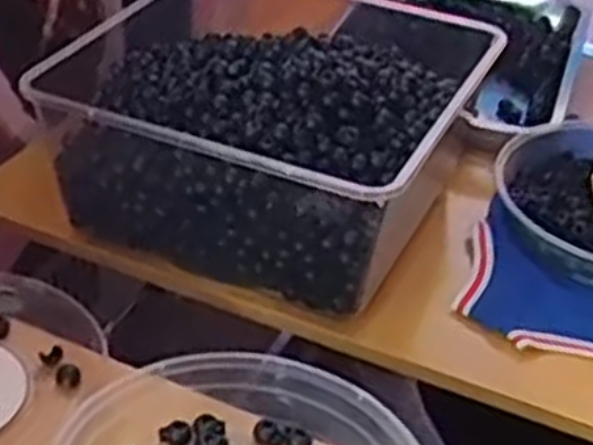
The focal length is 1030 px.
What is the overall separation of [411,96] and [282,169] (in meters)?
0.172

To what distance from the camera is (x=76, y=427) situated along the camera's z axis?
0.557 metres

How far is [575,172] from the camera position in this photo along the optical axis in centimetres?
96.8

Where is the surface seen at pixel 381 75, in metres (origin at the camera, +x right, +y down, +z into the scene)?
(0.066, -0.114, 0.806)

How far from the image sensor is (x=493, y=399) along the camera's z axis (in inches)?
29.24

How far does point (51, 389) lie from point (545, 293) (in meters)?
0.404

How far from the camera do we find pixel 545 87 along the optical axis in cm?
112.4

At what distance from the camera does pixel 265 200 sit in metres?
0.721

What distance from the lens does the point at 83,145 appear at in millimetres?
770

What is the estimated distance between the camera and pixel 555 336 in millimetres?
779

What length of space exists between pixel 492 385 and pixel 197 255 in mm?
242

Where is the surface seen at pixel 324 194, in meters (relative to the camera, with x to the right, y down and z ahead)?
(0.019, -0.019, 0.697)

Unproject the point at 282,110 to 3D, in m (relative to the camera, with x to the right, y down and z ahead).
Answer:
(-0.010, -0.082, 0.761)

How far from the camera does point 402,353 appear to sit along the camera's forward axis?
0.756 meters

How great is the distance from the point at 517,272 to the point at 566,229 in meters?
0.072

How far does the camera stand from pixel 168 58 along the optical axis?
2.821ft

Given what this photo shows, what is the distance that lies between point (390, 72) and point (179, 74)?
0.557 ft
